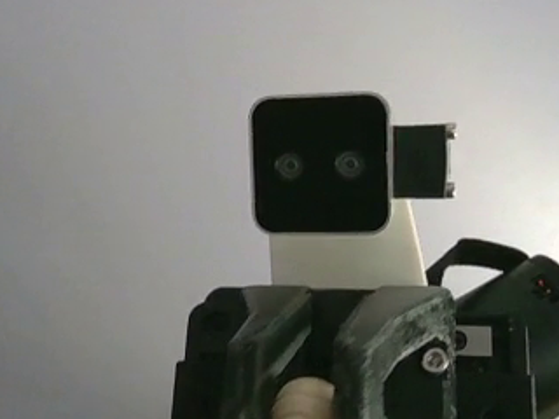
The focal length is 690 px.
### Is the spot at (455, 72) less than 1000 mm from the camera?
Yep.

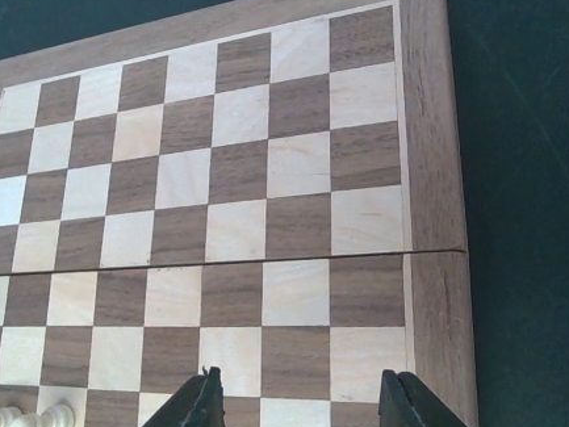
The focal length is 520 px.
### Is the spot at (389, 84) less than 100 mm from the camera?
Nope.

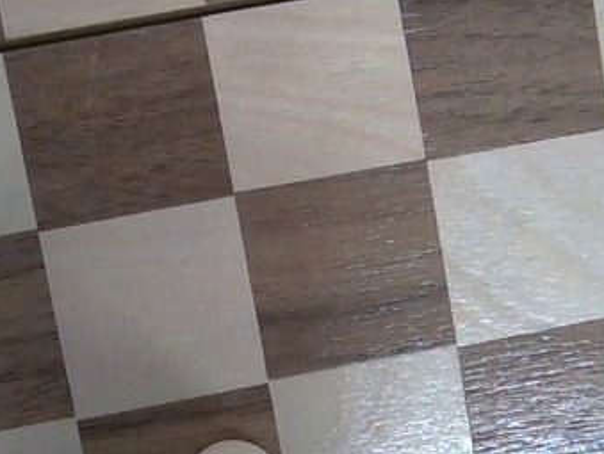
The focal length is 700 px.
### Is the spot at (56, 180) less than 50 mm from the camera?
Nope.

